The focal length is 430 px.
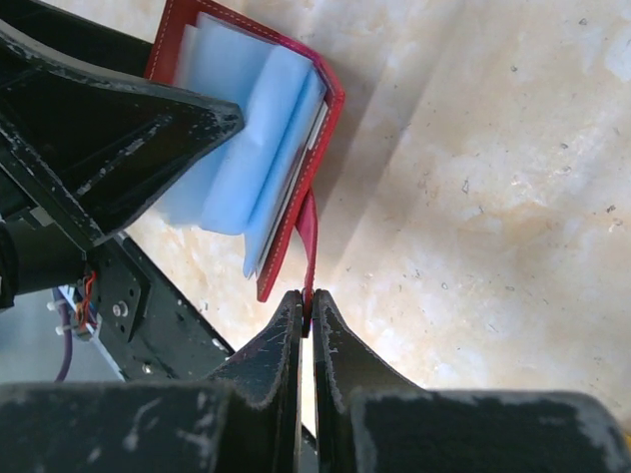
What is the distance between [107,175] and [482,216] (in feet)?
0.496

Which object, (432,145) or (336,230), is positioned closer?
(432,145)

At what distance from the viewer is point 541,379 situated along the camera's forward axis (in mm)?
179

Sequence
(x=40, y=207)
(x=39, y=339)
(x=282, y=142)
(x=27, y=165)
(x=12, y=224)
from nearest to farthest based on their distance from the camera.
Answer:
(x=27, y=165), (x=40, y=207), (x=282, y=142), (x=12, y=224), (x=39, y=339)

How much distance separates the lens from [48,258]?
0.353 meters

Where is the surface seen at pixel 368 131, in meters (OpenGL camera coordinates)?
(0.026, 0.051, -0.211)

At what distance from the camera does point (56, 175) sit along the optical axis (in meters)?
0.147

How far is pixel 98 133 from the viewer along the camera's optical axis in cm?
15.3

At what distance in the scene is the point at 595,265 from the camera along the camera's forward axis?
0.161 metres

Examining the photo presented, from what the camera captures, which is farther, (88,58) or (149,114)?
(88,58)

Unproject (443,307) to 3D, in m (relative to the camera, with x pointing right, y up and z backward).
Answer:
(0.060, -0.033, -0.201)

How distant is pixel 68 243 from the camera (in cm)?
36.7

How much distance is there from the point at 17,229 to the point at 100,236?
233mm

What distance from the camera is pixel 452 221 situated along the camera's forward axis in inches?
7.56

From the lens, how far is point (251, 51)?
7.38 inches

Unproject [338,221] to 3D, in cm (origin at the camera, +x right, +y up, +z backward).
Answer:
(1.3, 0.8, -22.9)

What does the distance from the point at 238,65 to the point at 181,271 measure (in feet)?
0.589

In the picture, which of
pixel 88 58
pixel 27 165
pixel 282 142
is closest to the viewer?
pixel 27 165

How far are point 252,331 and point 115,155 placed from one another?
158 mm

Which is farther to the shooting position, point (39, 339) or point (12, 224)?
point (39, 339)

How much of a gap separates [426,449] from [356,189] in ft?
0.636

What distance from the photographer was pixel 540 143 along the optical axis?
0.545 ft

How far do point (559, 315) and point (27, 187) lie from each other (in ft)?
0.654
